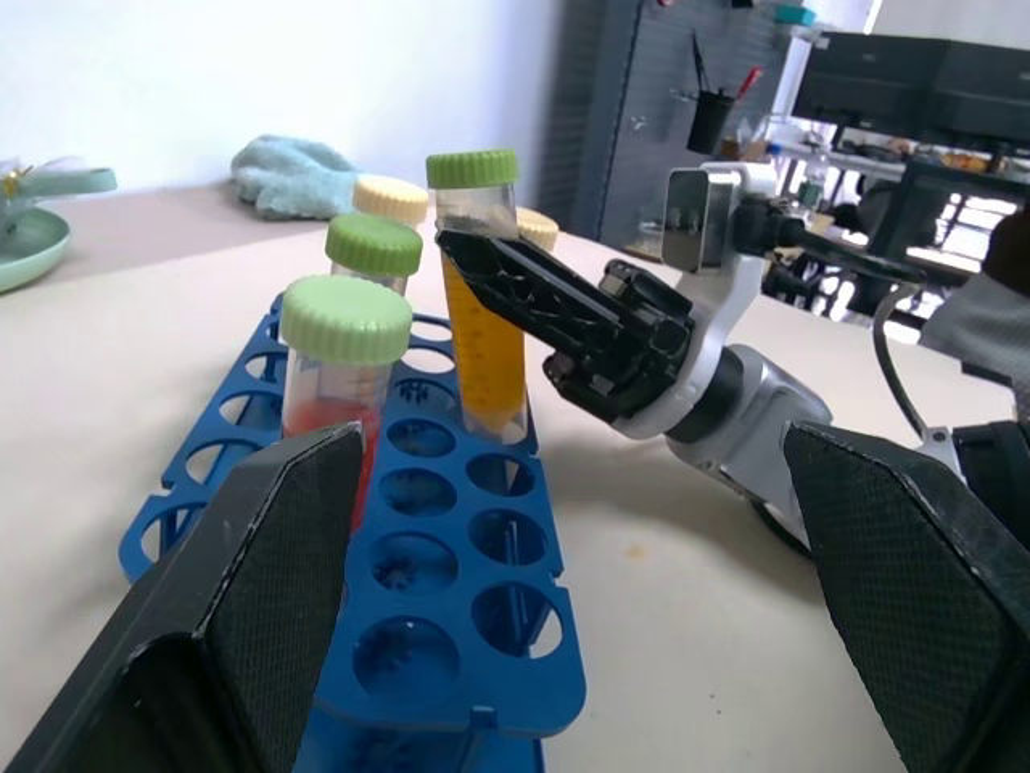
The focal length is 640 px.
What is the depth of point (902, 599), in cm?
7.1
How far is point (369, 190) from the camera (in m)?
0.279
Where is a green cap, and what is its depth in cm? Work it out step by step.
Position in the image: (348, 321)
Edges: (283, 312), (409, 327)
Apparent span = sqrt((409 - 283)^2 + (327 - 312)^2) = 127 px
Physical span: about 3.2 cm
Distance = focal length * physical span / apparent span = 640 * 3.2 / 127 = 16.1 cm
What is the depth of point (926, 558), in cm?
6.7
